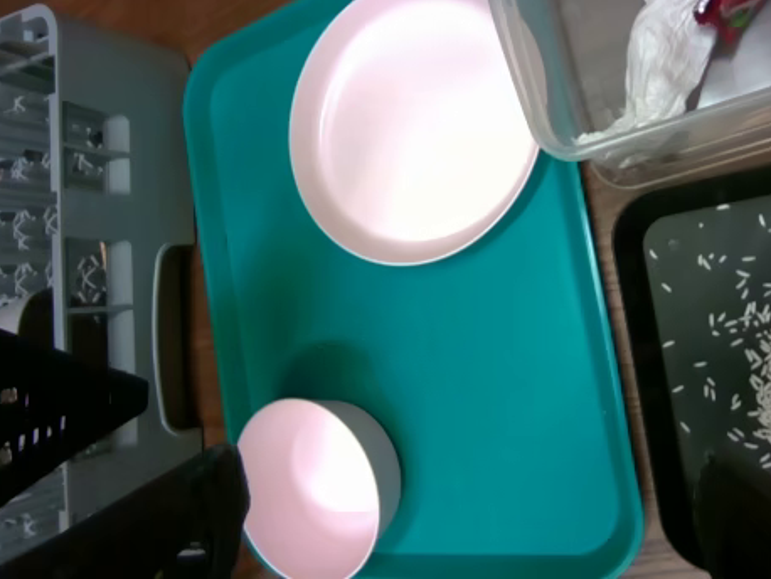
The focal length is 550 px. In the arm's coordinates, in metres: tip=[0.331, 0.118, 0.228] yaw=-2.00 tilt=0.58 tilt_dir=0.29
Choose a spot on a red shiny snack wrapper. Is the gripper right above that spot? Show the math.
Red shiny snack wrapper: pixel (729, 5)
Where the gripper would land: (633, 337)
Gap right in the image ≈ 0.047 m
Gap up in the image ≈ 0.163 m
Image right, in the arm's axes = (cos(yaw), sin(yaw)) = (cos(-2.00), sin(-2.00)) = (-0.416, -0.909)
Image up, in the arm's axes = (-sin(yaw), cos(yaw)) = (0.909, -0.416)
Move = gap right · image right + gap up · image up = 0.047 · (-0.416, -0.909) + 0.163 · (0.909, -0.416) = (0.129, -0.111) m
New position = tip + move = (0.331, 0.118) + (0.129, -0.111) = (0.460, 0.007) m
Length of the move = √(0.129² + (-0.111)²) = 0.170 m
Lined up (within 0.02 m)? 0.170 ≥ 0.02, so no
